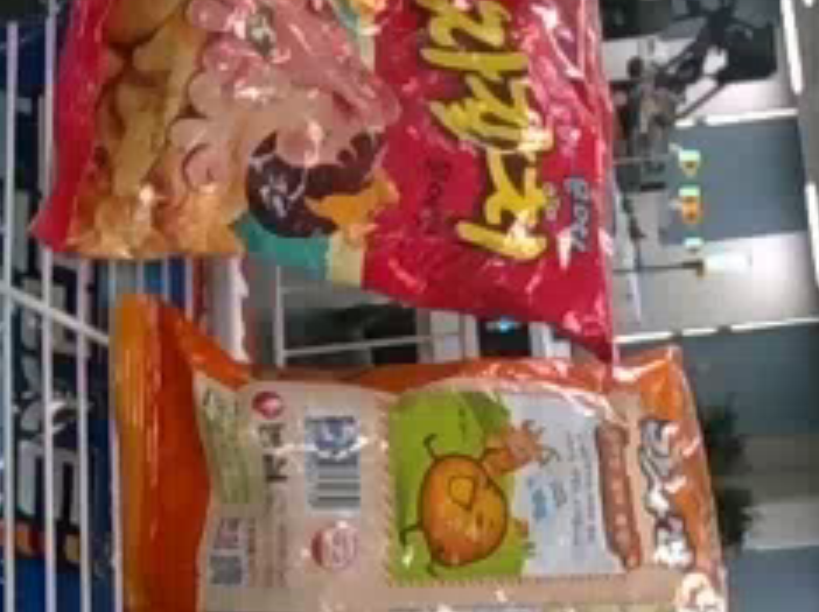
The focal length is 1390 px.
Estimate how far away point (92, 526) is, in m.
0.52
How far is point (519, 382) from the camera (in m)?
0.50
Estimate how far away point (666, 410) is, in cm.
54.4
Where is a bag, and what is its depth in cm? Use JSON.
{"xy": [425, 564], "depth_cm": 45.4}
